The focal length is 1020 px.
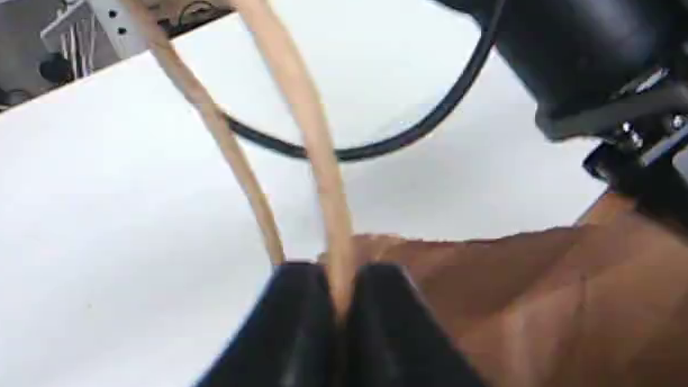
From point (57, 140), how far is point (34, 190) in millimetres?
73

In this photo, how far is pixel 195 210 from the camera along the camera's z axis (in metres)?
0.811

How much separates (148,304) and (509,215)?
264 mm

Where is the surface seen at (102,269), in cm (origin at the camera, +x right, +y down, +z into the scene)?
(-18.4, 5.7, 79.1)

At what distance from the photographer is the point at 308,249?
73.0 cm

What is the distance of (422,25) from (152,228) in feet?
0.989

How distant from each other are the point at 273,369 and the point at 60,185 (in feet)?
2.800

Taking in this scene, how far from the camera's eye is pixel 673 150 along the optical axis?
29.3 cm

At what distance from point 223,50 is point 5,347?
0.371 meters

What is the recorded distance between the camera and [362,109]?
33.12 inches

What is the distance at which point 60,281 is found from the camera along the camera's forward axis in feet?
2.616

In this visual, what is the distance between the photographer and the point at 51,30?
3043 mm

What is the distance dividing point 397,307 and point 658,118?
21.5 cm

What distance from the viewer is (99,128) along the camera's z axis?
0.960 meters

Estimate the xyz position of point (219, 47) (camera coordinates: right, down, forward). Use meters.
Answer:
(-0.124, -0.145, 1.008)

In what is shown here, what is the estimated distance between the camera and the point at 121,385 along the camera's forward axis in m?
0.690

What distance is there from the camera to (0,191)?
93.2 centimetres

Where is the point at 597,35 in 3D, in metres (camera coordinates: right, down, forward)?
(0.075, -0.046, 0.298)
